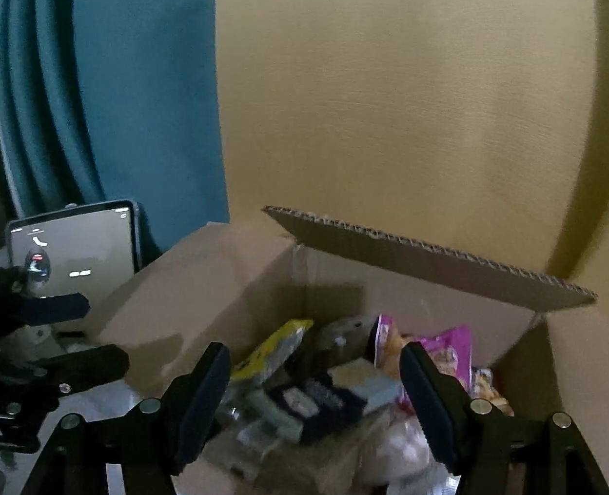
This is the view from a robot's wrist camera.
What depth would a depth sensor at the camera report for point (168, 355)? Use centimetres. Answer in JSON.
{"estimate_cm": 18.6}
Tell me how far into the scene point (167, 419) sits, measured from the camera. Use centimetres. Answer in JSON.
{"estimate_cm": 6.7}
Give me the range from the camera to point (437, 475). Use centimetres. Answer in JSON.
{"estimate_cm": 15.4}
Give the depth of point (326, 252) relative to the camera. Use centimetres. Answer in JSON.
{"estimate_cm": 31.2}
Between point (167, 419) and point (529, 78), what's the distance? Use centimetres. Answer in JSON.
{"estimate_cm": 29.0}
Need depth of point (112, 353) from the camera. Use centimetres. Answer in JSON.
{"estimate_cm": 11.7}
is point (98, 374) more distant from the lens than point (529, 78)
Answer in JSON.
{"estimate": false}
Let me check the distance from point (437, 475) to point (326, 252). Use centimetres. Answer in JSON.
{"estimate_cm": 23.5}
